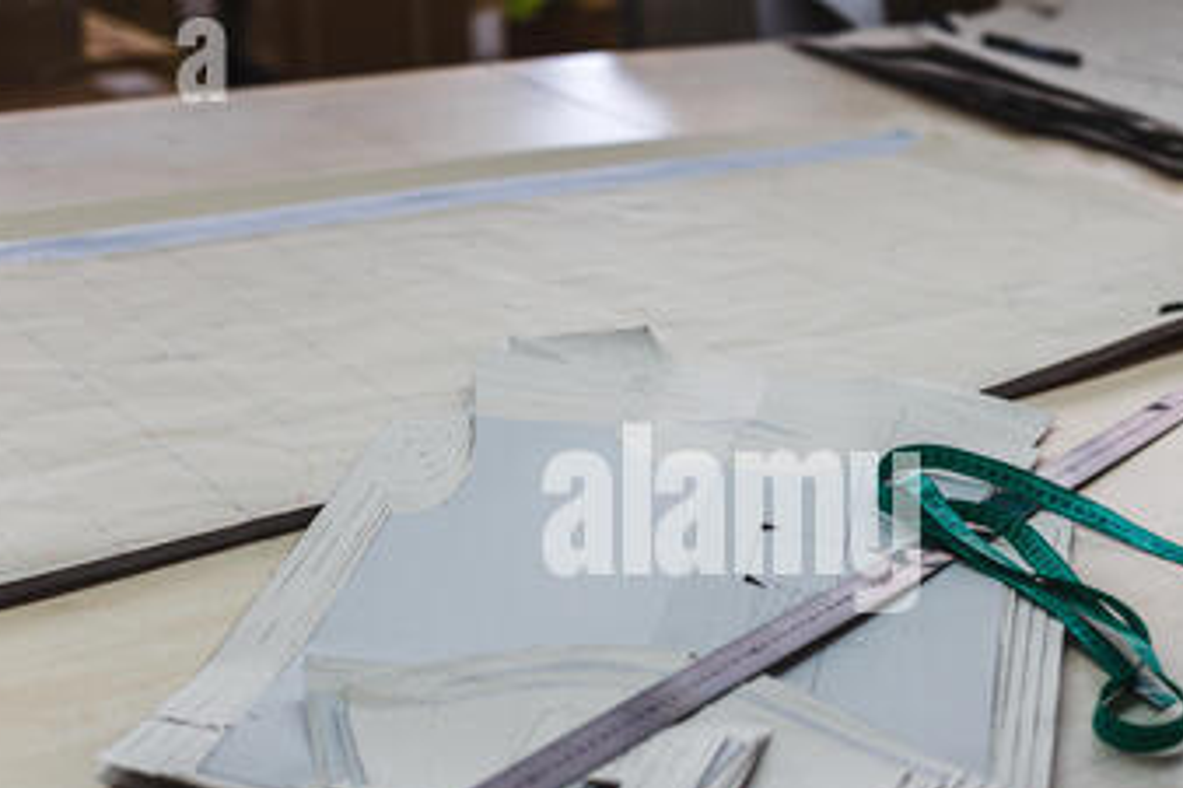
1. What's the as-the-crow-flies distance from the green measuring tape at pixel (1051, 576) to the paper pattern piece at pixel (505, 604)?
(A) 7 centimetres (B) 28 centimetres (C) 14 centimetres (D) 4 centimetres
(B)
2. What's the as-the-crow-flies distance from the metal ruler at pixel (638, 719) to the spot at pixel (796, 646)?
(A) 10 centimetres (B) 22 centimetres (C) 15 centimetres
(A)
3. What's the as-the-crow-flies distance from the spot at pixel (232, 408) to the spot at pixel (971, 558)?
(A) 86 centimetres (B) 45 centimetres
(B)
